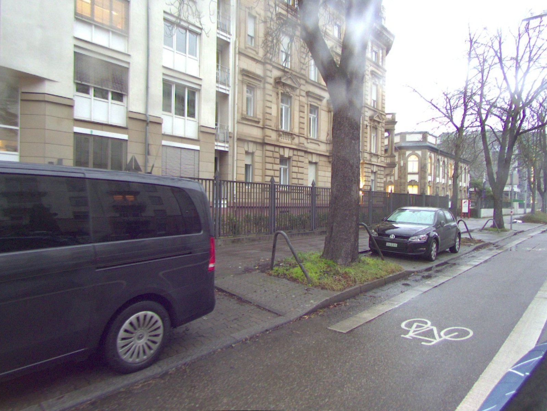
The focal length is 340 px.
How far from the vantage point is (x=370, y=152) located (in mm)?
30292

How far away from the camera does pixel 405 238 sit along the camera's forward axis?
31.3ft

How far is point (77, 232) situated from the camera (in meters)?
2.69

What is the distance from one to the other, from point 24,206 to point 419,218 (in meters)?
11.8

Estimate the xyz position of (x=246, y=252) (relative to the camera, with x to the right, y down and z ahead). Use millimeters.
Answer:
(-721, 1198, 8964)

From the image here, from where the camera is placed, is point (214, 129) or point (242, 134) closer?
point (214, 129)

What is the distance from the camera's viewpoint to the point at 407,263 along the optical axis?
8.84m

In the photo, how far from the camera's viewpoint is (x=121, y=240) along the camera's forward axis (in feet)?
9.59

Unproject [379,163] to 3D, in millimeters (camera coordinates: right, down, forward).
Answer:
(9514, -3631, 31496)

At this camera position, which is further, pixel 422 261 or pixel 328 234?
pixel 422 261

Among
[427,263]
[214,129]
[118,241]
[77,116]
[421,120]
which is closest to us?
[118,241]

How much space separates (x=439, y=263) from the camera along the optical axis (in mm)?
9418

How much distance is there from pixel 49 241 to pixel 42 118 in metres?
11.6

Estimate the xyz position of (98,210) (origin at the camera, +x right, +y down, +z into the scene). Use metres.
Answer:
(-1.45, 0.04, 2.72)

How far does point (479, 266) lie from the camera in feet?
29.6

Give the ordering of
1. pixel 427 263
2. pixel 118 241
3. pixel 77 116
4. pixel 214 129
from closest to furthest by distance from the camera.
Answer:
pixel 118 241
pixel 427 263
pixel 77 116
pixel 214 129

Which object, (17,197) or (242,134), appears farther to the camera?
(242,134)

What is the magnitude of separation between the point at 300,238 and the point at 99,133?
884cm

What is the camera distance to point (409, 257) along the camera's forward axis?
9.82 metres

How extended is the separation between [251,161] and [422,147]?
2890cm

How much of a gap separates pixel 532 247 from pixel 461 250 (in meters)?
3.46

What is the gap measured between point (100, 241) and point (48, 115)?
1154 cm

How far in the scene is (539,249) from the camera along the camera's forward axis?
1227 centimetres
